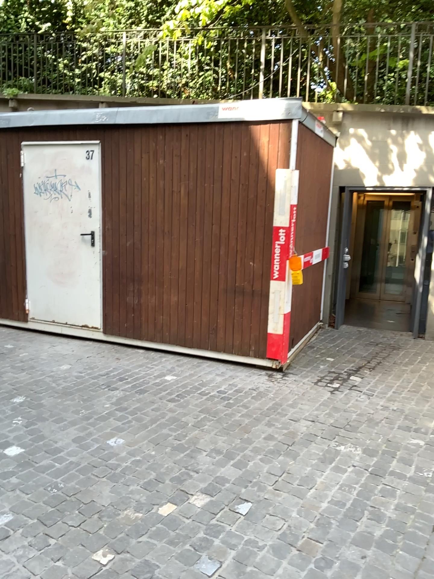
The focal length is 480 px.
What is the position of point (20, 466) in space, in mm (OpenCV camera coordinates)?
(-1153, 1038, 2814)

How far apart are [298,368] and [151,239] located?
1.95m

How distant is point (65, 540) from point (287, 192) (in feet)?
11.0

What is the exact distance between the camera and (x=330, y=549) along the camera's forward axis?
2213 millimetres

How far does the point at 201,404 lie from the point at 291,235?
1.81 m

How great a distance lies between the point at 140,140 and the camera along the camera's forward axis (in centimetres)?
484

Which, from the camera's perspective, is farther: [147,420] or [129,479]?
[147,420]

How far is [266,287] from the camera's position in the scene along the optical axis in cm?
450

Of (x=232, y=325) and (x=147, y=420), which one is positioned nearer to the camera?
(x=147, y=420)

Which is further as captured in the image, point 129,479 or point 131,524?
point 129,479

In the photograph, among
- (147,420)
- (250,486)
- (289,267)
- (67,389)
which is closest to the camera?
(250,486)

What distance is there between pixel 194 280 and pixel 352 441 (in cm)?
221

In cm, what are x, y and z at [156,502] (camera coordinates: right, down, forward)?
(-32, 112, 252)

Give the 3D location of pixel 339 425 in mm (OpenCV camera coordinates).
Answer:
(878, 995, 3496)

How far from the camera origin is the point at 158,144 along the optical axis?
4762 mm

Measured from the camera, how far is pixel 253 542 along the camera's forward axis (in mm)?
2234

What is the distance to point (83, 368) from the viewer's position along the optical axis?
4.47 meters

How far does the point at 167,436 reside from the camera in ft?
10.6

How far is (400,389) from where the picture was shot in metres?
4.25

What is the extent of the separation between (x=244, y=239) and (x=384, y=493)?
2540 mm

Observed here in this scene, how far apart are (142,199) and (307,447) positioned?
2.94 meters

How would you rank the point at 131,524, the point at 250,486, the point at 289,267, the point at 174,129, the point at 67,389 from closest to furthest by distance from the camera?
the point at 131,524 → the point at 250,486 → the point at 67,389 → the point at 289,267 → the point at 174,129

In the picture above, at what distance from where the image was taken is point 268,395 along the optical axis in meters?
4.00
